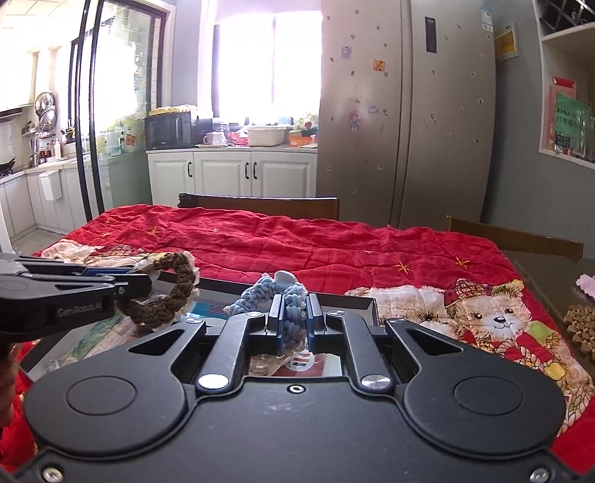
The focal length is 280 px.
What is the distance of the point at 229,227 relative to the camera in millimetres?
523

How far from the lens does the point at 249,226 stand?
532 mm

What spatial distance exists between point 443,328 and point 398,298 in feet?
0.242

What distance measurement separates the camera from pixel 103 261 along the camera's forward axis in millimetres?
398

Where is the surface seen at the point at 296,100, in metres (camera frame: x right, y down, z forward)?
(0.006, -1.032, 1.973)

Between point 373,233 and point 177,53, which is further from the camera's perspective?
point 177,53

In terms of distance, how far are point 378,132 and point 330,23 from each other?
59.0 centimetres

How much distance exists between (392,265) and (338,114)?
100.8 cm

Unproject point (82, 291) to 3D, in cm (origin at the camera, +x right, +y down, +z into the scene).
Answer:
(-10.6, 2.9, 10.5)

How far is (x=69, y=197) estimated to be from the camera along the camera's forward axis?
1997mm

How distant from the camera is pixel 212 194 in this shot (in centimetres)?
188.1

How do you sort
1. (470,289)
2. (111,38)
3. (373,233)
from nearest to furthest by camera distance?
1. (470,289)
2. (373,233)
3. (111,38)

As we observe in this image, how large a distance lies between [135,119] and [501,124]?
8.212 feet

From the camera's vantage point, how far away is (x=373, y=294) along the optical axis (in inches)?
13.54

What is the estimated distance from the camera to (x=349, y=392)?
0.053m

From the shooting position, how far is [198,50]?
1.823 m

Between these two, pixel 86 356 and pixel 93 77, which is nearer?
pixel 86 356

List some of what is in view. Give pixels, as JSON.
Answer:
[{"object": "light blue braided rope ring", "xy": [294, 297]}, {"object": "brown beaded mat", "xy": [580, 327]}]
